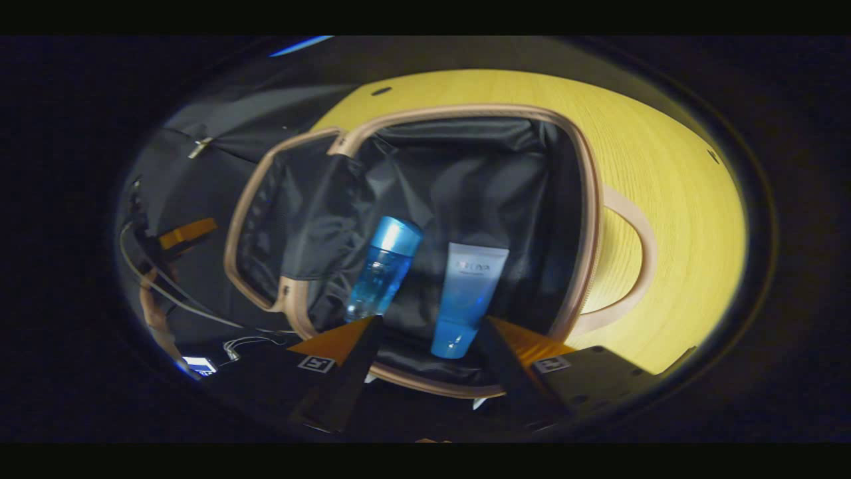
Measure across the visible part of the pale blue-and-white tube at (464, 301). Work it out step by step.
Real size ≈ 4.3 cm
Edge pixels: (440, 297), (488, 306)
Size in pixels = sqrt((488 - 440)^2 + (306 - 297)^2) = 49 px
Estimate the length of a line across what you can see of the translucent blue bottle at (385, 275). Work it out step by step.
Real size ≈ 4.0 cm
Edge pixels: (363, 266), (401, 282)
Size in pixels = sqrt((401 - 363)^2 + (282 - 266)^2) = 41 px
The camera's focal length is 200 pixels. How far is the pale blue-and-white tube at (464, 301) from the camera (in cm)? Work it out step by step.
Depth = focal length * real size / size in pixels = 200 * 4.3 / 49 = 17.6 cm
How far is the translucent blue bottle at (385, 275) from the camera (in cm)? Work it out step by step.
Depth = focal length * real size / size in pixels = 200 * 4.0 / 41 = 19.5 cm
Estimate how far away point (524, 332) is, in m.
0.113
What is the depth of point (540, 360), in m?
0.075
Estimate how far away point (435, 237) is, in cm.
19.6
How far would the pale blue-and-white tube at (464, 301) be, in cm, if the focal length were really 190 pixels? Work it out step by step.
Depth = focal length * real size / size in pixels = 190 * 4.3 / 49 = 16.7 cm
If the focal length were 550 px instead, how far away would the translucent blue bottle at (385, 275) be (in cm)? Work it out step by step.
Depth = focal length * real size / size in pixels = 550 * 4.0 / 41 = 53.7 cm
